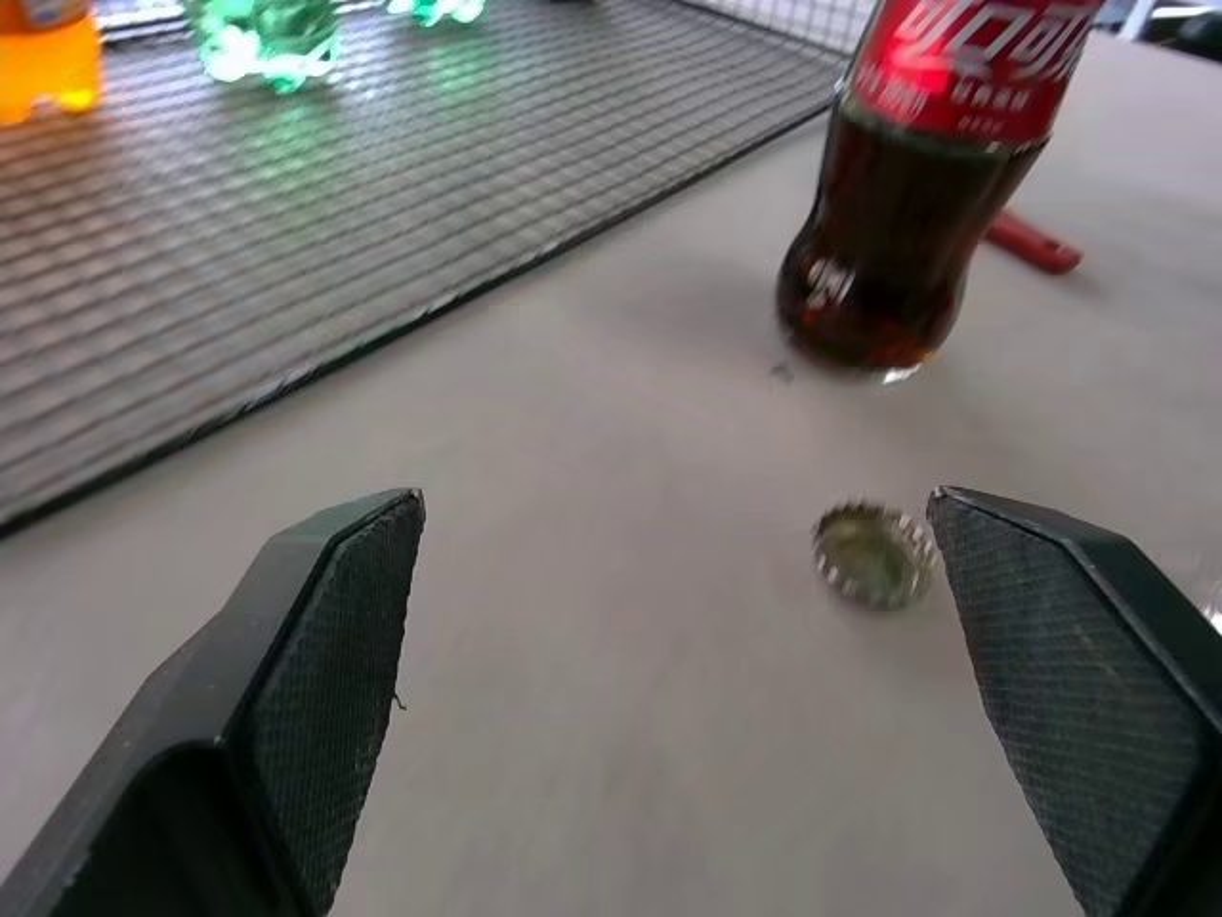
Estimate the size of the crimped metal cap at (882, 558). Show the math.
Actual span ≈ 2.7 cm
Endpoints: (813, 533), (930, 576)
Span in pixels = √((930 - 813)² + (576 - 533)²) = 125 px
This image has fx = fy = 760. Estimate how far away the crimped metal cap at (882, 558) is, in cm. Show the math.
Depth = focal length · actual span / span in pixels = 760 · 2.7 / 125 = 16.4 cm
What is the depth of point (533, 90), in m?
0.345
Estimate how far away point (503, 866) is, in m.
0.114
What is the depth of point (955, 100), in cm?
17.3
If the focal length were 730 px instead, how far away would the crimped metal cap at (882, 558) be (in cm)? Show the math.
Depth = focal length · actual span / span in pixels = 730 · 2.7 / 125 = 15.8 cm
